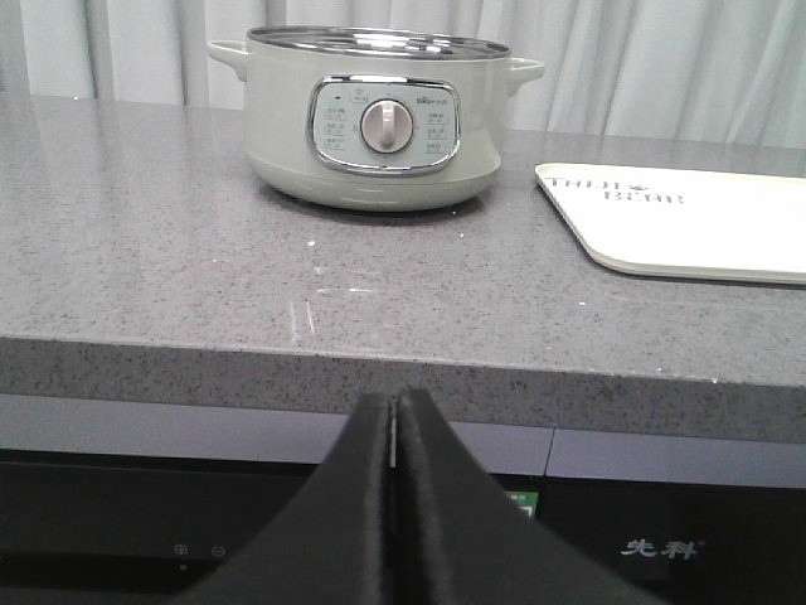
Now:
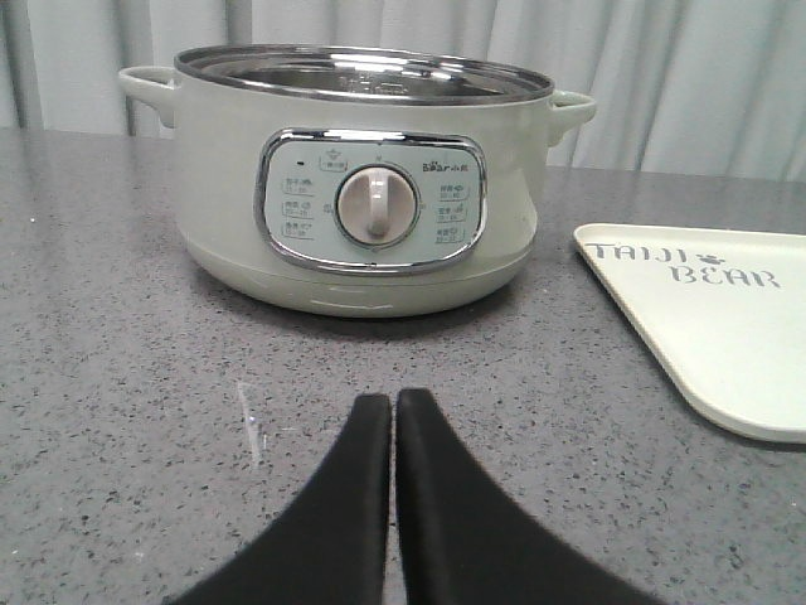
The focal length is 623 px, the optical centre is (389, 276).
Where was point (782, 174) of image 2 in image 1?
[723, 138]
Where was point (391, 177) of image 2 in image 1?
[396, 106]
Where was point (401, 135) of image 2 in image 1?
[403, 79]
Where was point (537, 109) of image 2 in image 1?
[497, 66]
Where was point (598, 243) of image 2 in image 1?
[554, 177]
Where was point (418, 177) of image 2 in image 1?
[414, 107]
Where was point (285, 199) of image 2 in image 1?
[326, 122]
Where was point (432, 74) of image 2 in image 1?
[427, 48]
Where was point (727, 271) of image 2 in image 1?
[647, 194]
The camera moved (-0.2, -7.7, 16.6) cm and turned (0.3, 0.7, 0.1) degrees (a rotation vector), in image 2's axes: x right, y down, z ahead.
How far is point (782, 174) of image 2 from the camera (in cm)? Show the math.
Match in image 1: (723, 138)
Lens distortion: small
Corrected for the turn = (723, 138) rotated by (-0.3, -0.7, -0.1) degrees = (713, 142)
Shift in x = 713 - 782 = -69 px
Pixels from centre = 713 - 389 = 324 px
Depth = (focal length * move right - pixels from centre * move ahead) / shift = (623 * (-0.2) - 324 * 16.6) / (-69) = (-124.6 - 5378.4) / (-69) = -5503 / (-69) = 79.8 cm
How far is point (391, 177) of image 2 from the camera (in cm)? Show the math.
Match in image 1: (396, 106)
Lens distortion: small
Corrected for the turn = (396, 106) rotated by (-0.3, -0.7, -0.1) degrees = (388, 110)
Shift in y = 110 - 177 = -67 px
Pixels from centre = 110 - 276 = -166 px
Depth = (focal length * move down - pixels from centre * move ahead) / shift = (623 * (-7.7) - (-166) * 16.6) / (-67) = (-4797.1 - (-2755.6)) / (-67) = -2041.5 / (-67) = 30.5 cm
